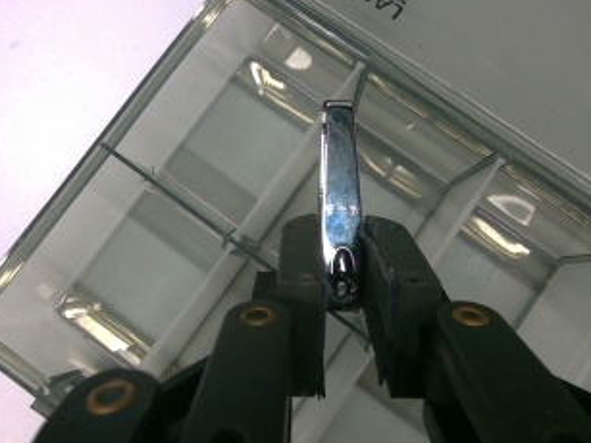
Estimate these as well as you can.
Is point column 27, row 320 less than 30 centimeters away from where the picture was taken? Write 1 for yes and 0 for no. 1
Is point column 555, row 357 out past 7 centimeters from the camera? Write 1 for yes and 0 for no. 1
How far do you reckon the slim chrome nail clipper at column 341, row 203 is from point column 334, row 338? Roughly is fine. Around 8 centimeters
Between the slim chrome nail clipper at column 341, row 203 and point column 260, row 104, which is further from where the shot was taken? Point column 260, row 104
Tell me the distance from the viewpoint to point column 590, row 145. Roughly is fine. Around 16 centimeters
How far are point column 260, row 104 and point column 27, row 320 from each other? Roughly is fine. Around 12 centimeters
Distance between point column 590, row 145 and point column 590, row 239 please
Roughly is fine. Around 4 centimeters
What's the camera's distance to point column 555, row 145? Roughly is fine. Around 16 centimeters
